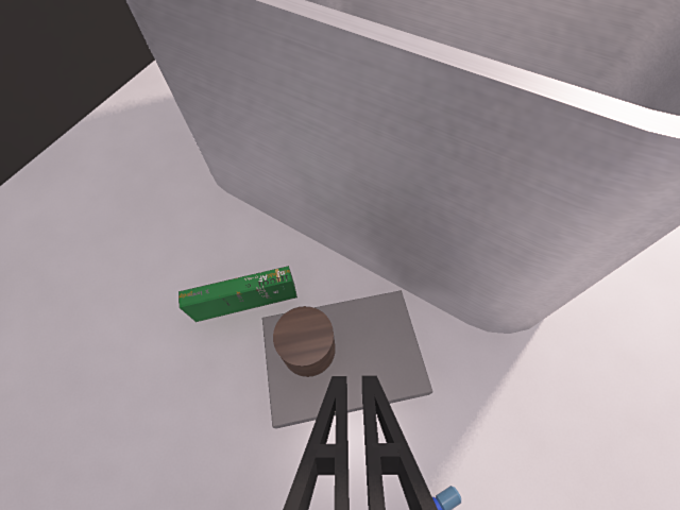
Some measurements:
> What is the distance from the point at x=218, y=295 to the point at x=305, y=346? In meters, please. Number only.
0.055
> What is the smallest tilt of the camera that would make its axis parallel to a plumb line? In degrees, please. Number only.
29
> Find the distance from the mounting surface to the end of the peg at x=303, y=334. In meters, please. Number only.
0.025
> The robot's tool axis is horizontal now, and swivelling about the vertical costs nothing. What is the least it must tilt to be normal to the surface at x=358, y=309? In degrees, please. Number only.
90
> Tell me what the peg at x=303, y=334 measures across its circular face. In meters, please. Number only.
0.026
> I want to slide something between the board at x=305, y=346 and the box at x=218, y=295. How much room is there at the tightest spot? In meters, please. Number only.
0.010
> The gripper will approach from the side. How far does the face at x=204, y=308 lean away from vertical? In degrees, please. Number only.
0
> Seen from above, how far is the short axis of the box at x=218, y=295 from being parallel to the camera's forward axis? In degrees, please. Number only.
14
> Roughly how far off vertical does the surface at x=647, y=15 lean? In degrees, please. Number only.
0
